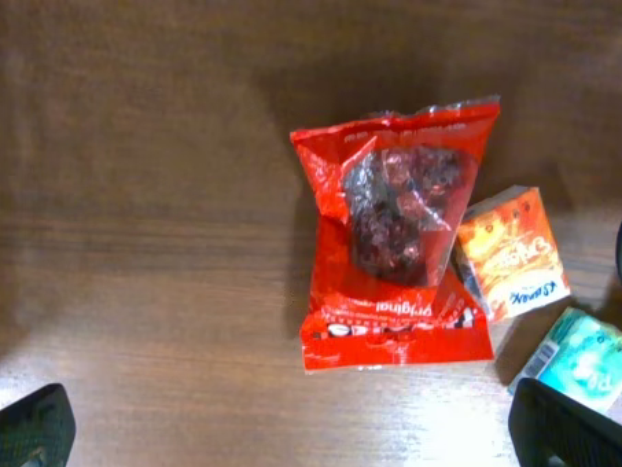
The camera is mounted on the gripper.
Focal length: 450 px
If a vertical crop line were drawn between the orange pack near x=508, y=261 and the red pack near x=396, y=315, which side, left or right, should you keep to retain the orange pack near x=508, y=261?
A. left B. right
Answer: B
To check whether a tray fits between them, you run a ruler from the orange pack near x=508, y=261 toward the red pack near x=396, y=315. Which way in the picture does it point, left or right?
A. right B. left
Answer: B
